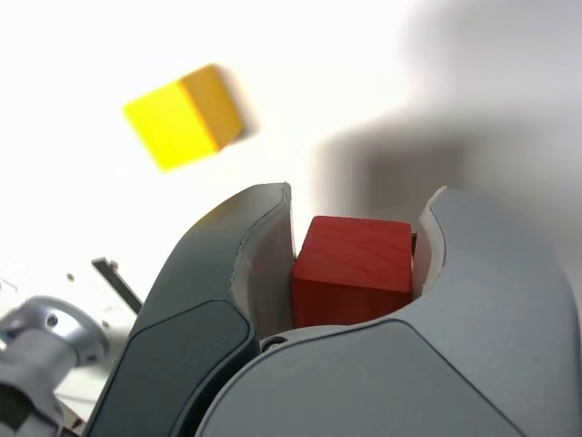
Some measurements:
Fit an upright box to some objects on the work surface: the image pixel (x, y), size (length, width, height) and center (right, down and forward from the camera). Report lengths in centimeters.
1. yellow cube: [192, 117]; [3.8, 3.8, 4.1]; [-5.5, -5.6, 19.4] cm

